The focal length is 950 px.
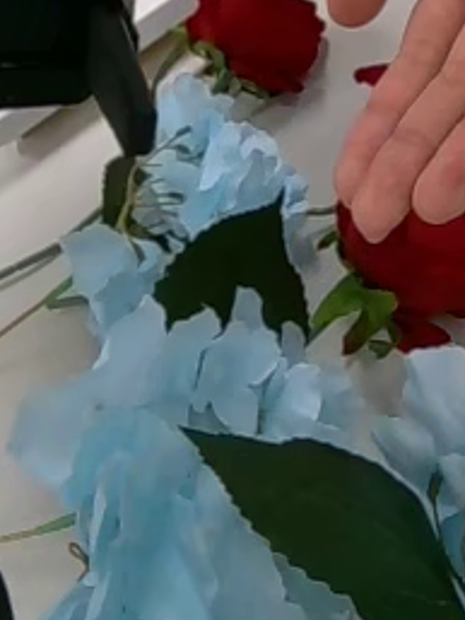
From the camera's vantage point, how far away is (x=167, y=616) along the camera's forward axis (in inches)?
11.41

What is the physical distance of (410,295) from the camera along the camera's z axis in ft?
1.260

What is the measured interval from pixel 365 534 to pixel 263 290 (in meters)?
0.137

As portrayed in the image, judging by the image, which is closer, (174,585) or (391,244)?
(174,585)

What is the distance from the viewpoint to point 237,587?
0.301 metres

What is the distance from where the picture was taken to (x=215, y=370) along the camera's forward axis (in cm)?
33.7

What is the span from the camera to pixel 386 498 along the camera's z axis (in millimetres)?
286

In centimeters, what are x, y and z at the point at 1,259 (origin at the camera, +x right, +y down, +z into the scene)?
(-15.1, -3.5, 64.3)

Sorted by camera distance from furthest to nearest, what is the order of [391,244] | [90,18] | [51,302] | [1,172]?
1. [1,172]
2. [51,302]
3. [391,244]
4. [90,18]

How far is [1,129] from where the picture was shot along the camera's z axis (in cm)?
67.8

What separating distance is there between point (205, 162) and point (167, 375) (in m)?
0.158

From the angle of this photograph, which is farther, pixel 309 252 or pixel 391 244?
pixel 309 252

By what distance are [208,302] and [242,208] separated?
3.30 inches

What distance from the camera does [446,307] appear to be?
0.391 metres

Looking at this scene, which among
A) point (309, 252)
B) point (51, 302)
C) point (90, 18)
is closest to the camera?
point (90, 18)

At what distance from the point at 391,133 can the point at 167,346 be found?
0.338 feet

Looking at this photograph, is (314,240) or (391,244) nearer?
(391,244)

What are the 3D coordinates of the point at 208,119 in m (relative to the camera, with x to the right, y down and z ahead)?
(-0.012, -0.096, 0.475)

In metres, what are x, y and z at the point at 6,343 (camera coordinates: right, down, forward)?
(-0.132, 0.017, 0.583)

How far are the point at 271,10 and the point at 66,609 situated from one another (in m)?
0.368

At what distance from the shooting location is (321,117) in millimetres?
553

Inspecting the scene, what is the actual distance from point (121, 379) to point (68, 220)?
326mm

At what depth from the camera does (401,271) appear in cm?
38.0
